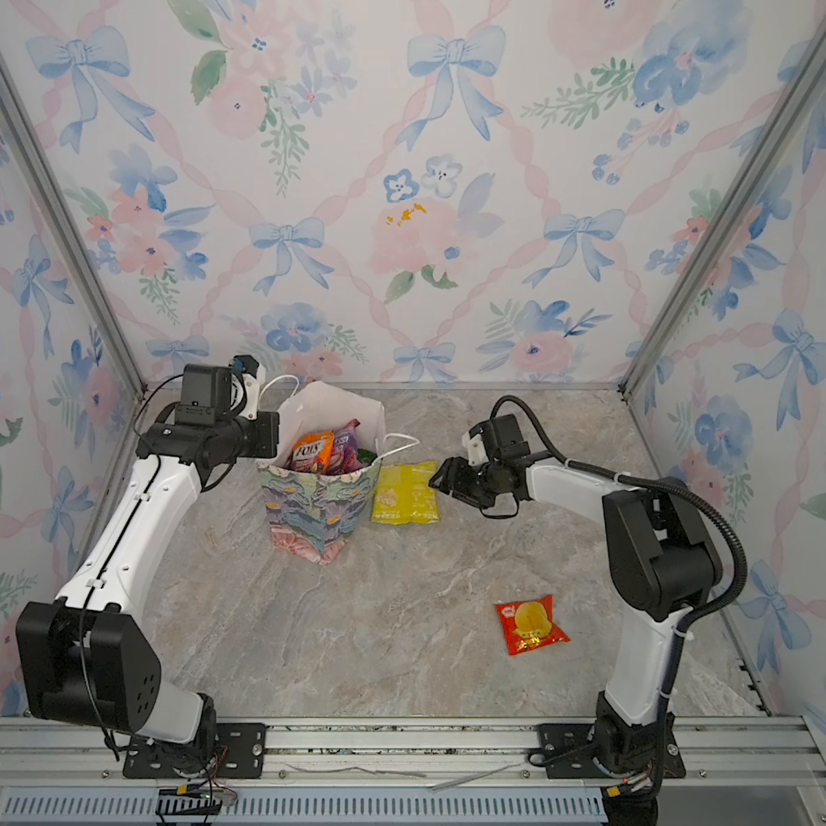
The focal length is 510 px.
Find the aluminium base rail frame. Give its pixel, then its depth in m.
(317, 772), 0.739 m
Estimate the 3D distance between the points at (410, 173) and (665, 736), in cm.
91.9
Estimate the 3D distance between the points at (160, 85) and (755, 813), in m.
1.373
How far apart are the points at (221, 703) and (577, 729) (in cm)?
54.1
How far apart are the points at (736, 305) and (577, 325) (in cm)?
28.9
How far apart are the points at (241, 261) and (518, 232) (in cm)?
54.0
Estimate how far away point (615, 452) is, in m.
1.111
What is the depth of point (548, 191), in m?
0.921
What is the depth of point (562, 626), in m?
0.876
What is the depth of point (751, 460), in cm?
89.9
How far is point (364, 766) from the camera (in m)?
0.745
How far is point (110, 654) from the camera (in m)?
0.414
